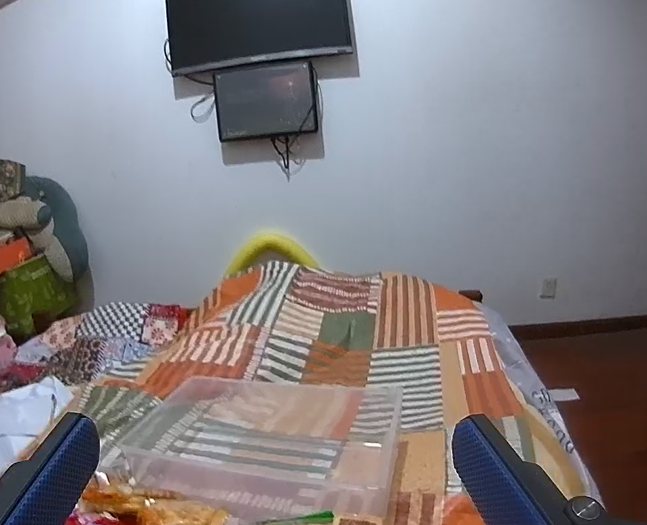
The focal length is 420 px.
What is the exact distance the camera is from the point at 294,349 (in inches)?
29.33

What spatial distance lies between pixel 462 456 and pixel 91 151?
1982 millimetres

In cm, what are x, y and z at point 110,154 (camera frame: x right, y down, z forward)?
(-93.6, -50.7, 166.9)

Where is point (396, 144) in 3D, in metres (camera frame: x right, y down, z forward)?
(0.300, -0.475, 1.636)

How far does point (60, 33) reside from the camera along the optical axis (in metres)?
1.503

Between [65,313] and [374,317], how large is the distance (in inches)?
62.62

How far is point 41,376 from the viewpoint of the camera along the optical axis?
89.9cm

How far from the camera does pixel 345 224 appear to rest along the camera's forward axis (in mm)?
1738

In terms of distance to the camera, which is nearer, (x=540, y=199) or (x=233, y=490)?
(x=233, y=490)

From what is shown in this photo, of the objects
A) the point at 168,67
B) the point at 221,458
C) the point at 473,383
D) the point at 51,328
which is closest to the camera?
the point at 221,458

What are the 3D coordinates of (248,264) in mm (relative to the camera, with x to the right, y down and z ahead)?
(-318, 9, 1762)

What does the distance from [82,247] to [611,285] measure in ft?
8.404

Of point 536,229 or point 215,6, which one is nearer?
point 215,6

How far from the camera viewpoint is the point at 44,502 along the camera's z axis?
2.64 inches

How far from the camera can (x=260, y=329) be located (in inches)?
30.09

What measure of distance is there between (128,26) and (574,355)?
8.156 feet

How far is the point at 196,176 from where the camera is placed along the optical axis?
1.694 meters

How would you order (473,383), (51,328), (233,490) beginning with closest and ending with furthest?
(233,490) < (473,383) < (51,328)

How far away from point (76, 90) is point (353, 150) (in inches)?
50.79

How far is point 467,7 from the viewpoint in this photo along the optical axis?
1.456 meters

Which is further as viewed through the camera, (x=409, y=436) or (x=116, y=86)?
(x=116, y=86)

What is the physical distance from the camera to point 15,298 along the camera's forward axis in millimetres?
1349

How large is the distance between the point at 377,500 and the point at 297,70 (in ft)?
4.999
